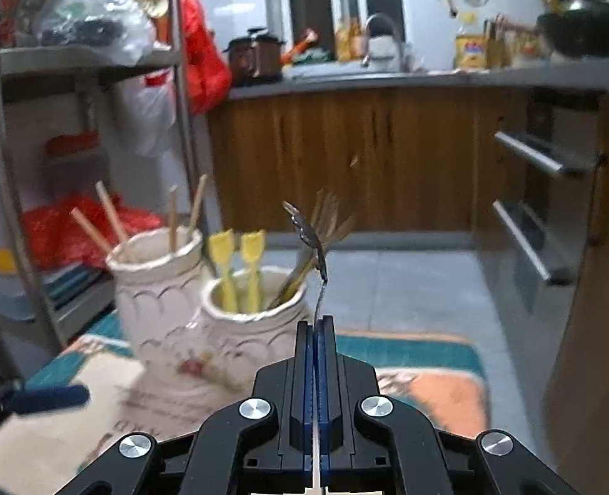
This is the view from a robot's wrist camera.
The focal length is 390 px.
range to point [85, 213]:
68.0 cm
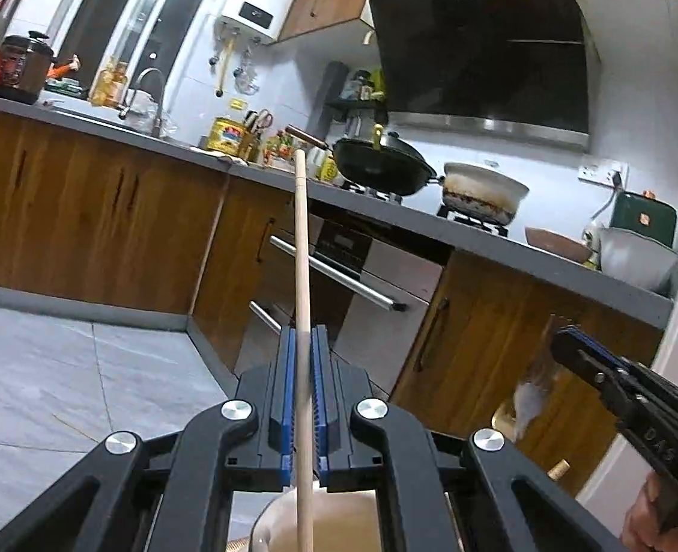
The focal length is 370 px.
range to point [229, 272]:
131.7 cm
